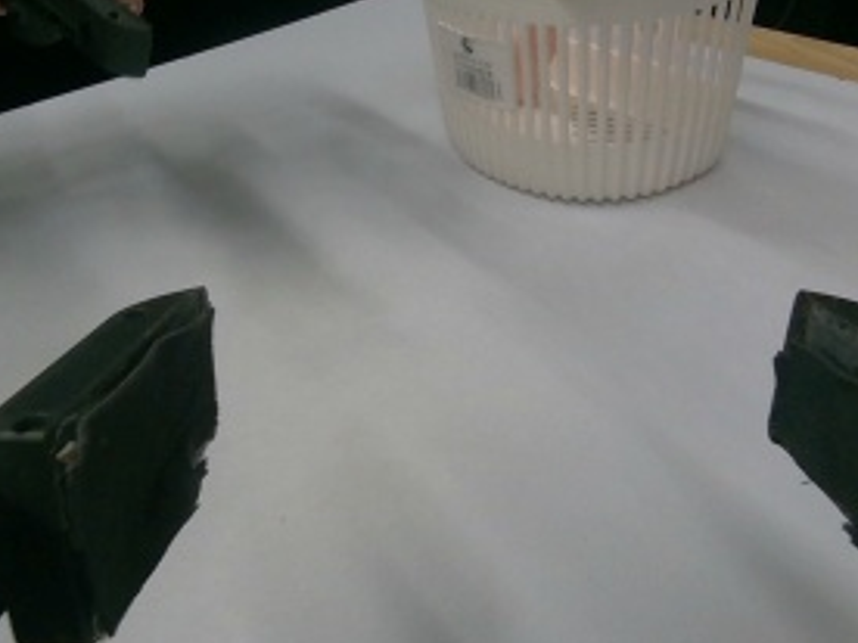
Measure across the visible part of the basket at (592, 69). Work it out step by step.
True span ≈ 13.4 cm
Edge pixels: (432, 57), (739, 61)
Span in the image = √((739 - 432)² + (61 - 57)²) = 307 px
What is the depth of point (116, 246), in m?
0.333
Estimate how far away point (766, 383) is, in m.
0.215
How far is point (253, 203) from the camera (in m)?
0.349
